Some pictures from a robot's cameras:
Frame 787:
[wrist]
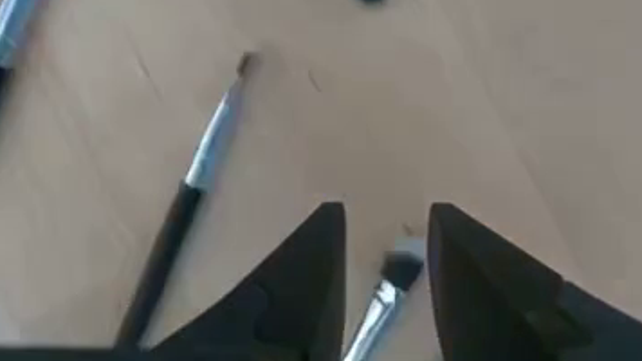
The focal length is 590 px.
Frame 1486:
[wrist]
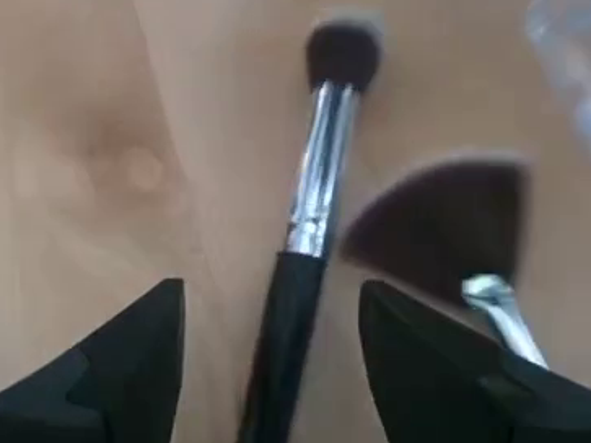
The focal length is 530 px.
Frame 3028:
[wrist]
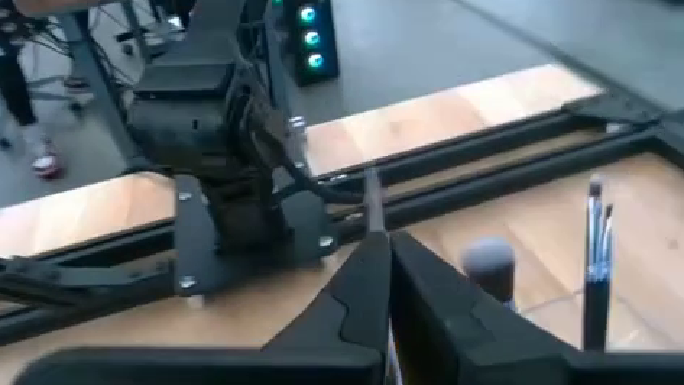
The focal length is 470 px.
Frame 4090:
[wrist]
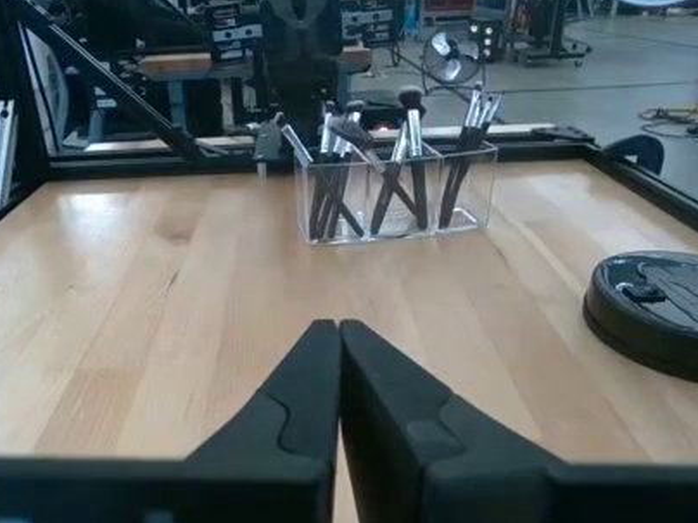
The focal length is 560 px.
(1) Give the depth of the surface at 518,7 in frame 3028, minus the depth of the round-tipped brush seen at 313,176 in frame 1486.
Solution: 2619 millimetres
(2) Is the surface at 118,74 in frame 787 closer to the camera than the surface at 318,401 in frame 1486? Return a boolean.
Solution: false
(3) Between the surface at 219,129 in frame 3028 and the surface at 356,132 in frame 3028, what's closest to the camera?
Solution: the surface at 219,129 in frame 3028
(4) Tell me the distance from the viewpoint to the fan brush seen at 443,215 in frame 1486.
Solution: 142 millimetres
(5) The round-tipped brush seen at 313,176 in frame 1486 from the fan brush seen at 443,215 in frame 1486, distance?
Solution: 35 millimetres
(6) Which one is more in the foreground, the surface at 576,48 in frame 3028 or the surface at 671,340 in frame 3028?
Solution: the surface at 671,340 in frame 3028
